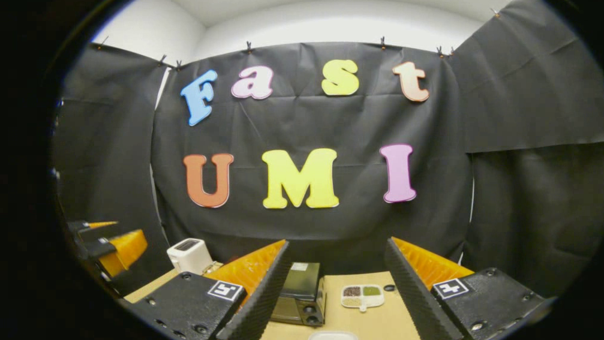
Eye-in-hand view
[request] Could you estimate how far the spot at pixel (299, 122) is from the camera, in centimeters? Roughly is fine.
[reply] approximately 90 centimeters
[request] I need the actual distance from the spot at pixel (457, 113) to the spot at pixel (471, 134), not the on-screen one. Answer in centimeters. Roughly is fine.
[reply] approximately 17 centimeters
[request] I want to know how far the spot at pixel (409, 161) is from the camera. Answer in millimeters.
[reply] approximately 792 millimeters
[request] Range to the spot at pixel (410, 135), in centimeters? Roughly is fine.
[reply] approximately 80 centimeters
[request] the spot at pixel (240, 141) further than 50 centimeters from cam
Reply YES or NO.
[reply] YES
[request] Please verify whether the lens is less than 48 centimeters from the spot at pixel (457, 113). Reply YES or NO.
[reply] NO
